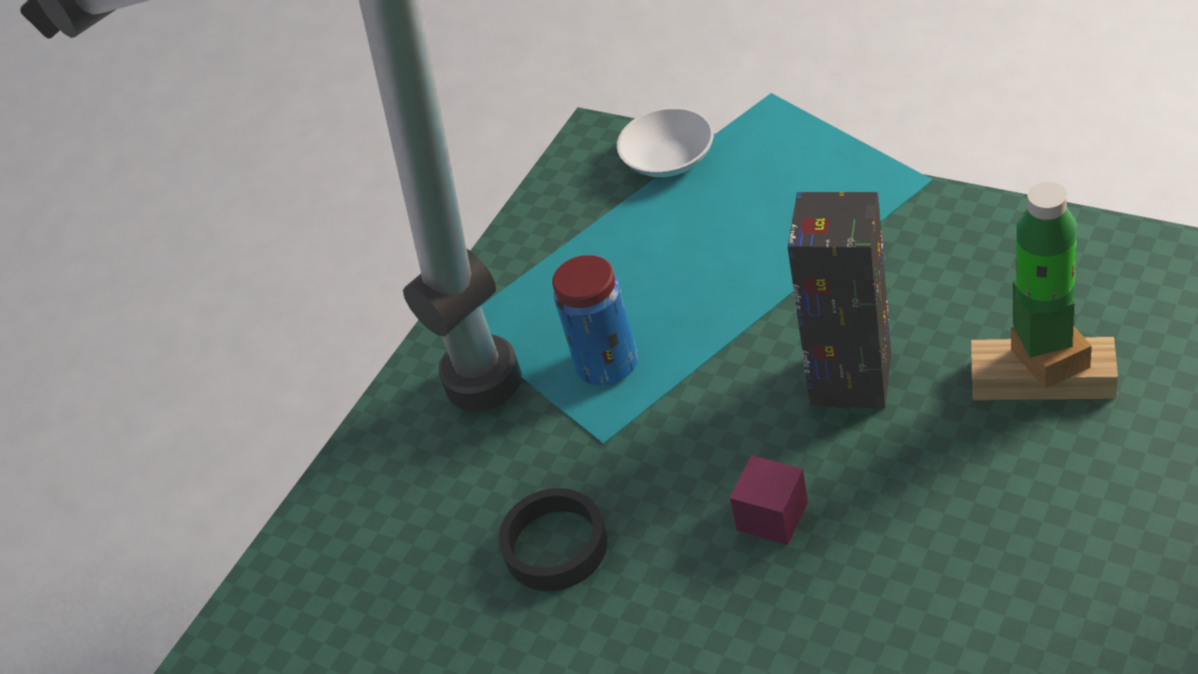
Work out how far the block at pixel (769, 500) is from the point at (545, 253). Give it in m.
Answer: Around 0.45 metres
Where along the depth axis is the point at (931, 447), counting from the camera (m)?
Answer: Around 1.37 metres
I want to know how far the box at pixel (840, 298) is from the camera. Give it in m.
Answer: Around 1.31 metres
